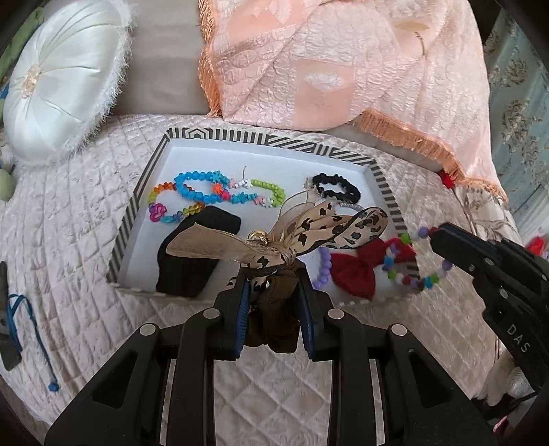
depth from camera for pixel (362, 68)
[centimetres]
26.8
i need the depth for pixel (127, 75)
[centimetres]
28.2
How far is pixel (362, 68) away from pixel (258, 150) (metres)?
0.243
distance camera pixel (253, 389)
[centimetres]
14.5
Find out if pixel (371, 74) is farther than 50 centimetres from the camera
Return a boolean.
False
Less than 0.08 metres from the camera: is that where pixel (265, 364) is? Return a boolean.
False
